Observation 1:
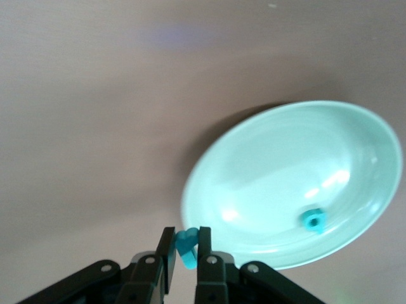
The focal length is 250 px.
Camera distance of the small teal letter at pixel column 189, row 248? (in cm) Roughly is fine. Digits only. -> 15
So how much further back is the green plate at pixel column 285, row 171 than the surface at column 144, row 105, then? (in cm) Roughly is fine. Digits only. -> 4
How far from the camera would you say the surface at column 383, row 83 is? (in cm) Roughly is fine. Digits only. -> 20
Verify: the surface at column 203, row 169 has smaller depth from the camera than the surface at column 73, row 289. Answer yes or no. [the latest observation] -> no
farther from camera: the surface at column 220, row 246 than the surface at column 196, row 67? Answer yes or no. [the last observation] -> yes
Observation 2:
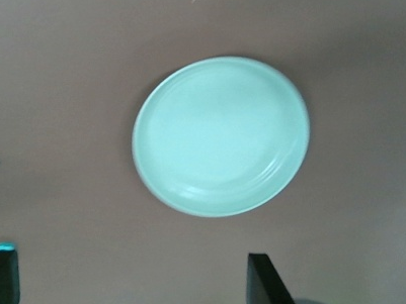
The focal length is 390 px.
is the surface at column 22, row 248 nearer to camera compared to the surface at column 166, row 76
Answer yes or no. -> no
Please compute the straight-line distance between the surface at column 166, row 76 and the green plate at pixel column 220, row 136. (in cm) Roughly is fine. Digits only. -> 10
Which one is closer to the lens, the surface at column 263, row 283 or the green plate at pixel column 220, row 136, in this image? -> surface at column 263, row 283
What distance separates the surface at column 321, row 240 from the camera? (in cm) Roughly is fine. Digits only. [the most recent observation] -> 56
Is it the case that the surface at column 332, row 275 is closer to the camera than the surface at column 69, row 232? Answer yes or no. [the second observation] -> no
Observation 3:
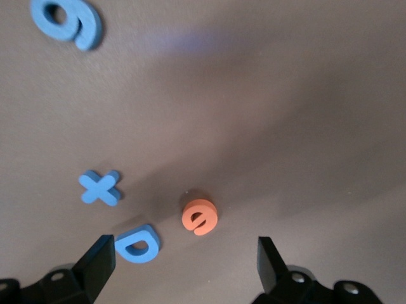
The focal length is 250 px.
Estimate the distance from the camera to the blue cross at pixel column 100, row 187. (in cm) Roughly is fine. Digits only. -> 17
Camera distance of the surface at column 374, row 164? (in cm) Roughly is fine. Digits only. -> 17
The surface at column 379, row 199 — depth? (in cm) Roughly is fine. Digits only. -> 19
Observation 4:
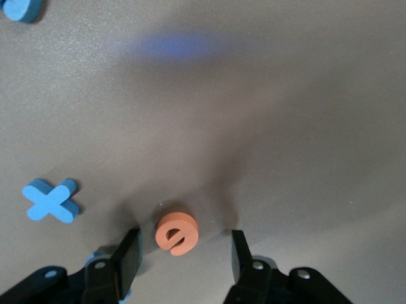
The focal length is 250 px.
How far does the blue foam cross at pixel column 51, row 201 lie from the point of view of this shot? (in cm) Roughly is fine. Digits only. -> 13
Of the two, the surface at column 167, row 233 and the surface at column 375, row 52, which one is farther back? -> surface at column 167, row 233
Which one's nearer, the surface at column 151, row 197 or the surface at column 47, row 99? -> surface at column 47, row 99
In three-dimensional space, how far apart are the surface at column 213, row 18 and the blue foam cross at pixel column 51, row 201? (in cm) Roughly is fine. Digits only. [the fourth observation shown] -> 13
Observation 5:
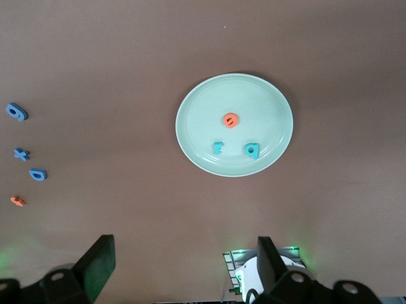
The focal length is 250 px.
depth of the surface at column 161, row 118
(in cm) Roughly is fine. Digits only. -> 45
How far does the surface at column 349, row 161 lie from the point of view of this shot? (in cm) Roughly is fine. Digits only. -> 46
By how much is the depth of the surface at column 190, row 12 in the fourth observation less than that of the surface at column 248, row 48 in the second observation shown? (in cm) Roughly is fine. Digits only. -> 32
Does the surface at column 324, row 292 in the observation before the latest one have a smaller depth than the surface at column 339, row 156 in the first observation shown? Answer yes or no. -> yes
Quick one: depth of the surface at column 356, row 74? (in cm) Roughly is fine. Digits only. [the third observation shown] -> 15
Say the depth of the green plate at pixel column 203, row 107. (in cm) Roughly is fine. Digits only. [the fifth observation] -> 42
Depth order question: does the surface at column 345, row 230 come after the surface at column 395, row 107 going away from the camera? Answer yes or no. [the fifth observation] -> yes
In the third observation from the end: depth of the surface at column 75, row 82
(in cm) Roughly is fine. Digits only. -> 15
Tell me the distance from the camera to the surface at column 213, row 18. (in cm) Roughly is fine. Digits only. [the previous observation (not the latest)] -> 11
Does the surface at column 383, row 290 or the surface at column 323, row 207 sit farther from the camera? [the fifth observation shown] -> surface at column 383, row 290
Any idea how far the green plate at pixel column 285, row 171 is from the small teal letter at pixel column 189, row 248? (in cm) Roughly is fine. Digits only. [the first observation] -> 13
